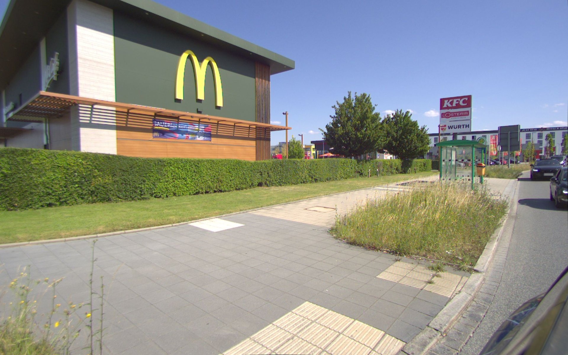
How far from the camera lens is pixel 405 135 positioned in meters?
29.5

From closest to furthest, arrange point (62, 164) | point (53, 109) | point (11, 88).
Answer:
point (62, 164) → point (53, 109) → point (11, 88)

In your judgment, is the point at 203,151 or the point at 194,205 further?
the point at 203,151

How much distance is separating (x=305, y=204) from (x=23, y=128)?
85.5 ft

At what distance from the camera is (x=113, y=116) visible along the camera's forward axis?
14.9 meters

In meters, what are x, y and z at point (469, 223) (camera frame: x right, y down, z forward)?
(3.98, 1.00, 6.16)

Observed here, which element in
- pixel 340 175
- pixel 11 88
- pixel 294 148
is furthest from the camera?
pixel 294 148

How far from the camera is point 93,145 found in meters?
14.3

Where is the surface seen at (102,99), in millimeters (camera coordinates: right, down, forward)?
(-8284, -3336, 13714)

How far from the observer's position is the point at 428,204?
7783mm

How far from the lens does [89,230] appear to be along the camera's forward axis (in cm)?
594

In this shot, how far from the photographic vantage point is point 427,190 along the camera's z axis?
9026 millimetres

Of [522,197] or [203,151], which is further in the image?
[203,151]

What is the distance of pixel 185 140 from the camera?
17992 millimetres

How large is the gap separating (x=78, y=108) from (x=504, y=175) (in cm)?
3060

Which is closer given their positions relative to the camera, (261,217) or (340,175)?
(261,217)

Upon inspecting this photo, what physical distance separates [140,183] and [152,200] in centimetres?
73

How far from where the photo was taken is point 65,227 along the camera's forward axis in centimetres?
622

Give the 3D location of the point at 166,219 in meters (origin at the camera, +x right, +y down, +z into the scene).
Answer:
(-2.78, 1.06, 7.16)

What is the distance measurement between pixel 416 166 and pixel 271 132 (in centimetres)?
1927

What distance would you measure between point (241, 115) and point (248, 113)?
0.74 meters

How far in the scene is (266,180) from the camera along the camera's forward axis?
14.9 metres

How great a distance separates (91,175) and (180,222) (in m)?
4.40
